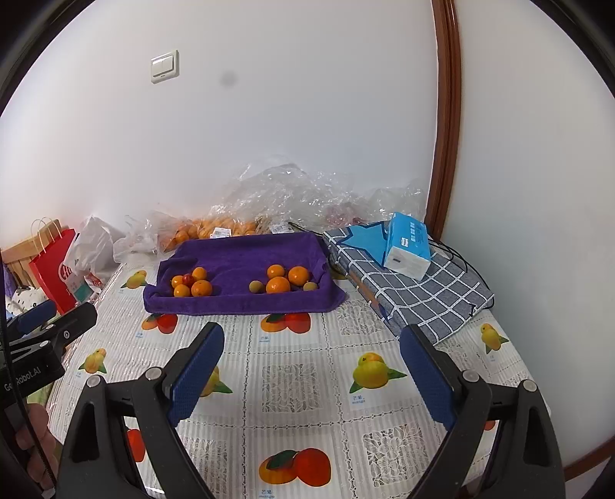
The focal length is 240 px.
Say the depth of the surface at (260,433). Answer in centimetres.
About 23.1 cm

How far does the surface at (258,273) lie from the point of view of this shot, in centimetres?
About 48.3 cm

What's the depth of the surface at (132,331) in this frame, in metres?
About 0.341 m

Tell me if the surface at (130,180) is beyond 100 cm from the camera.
No

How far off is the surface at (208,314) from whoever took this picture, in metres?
About 0.389 m

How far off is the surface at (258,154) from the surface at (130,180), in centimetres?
About 43.8 cm

